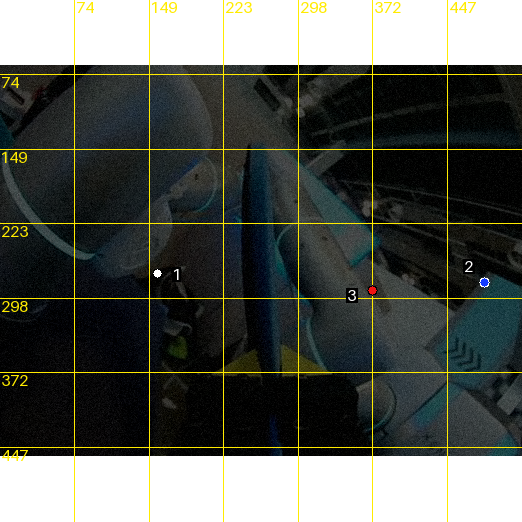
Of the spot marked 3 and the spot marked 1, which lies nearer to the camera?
The spot marked 1 is closer to the camera.
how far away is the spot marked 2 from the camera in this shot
Depth: 1.68 m.
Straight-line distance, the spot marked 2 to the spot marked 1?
Somewhere around 2.72 m.
